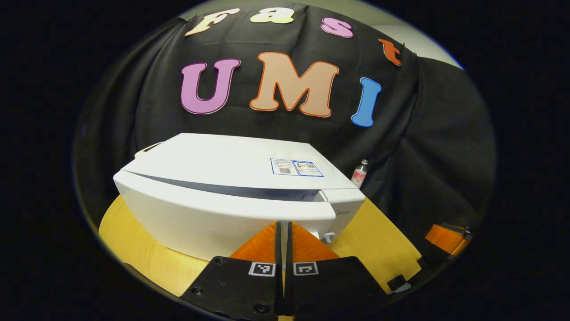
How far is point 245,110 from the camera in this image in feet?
1.745

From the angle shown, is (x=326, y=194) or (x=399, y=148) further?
(x=399, y=148)

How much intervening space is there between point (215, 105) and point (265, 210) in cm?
57.7

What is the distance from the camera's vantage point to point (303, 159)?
0.267 metres

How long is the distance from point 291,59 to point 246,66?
189mm

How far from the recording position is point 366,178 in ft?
2.475

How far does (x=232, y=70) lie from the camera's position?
441 mm

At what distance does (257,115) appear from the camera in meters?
0.546

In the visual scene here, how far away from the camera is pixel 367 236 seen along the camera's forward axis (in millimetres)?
340

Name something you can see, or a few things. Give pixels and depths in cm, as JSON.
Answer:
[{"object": "bottle", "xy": [359, 174], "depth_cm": 58.6}, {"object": "white microwave", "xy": [231, 160], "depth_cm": 21.2}]

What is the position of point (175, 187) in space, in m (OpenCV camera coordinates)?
(-0.126, 0.030, 0.126)

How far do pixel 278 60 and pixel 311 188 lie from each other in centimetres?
57.9

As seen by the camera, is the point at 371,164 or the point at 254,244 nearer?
the point at 254,244

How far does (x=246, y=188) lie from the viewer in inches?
6.23

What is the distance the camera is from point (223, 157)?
0.717 feet

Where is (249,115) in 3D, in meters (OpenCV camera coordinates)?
(-0.146, -0.226, 0.544)

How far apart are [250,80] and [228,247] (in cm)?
61.1

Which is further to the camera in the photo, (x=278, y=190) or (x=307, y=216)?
(x=278, y=190)
